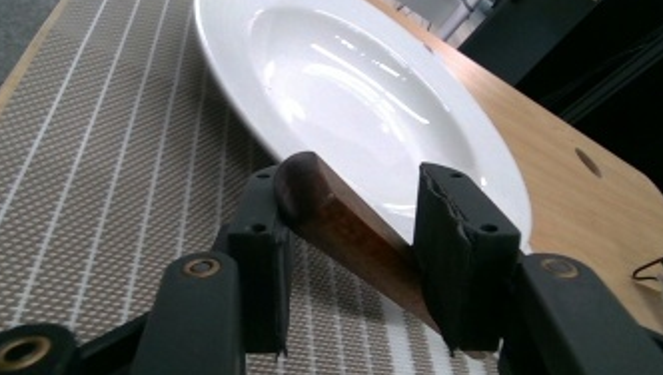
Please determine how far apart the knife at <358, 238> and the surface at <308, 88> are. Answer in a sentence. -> The 3D distance between the knife at <358, 238> and the surface at <308, 88> comes to 6.7 in.
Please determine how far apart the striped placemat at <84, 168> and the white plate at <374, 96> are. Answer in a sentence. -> The 3D distance between the striped placemat at <84, 168> and the white plate at <374, 96> comes to 7.4 in.
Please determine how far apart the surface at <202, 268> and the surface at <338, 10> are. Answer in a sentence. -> The 3D distance between the surface at <202, 268> and the surface at <338, 10> comes to 9.7 in.
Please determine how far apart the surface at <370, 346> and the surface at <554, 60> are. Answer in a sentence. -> The 3D distance between the surface at <370, 346> and the surface at <554, 60> comes to 74.4 in.
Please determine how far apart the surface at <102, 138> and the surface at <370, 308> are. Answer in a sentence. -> The 3D distance between the surface at <102, 138> and the surface at <370, 308> comes to 4.9 in.
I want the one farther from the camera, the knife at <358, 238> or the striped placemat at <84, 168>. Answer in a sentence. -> Between the striped placemat at <84, 168> and the knife at <358, 238>, the one that lies farther from the camera is the striped placemat.
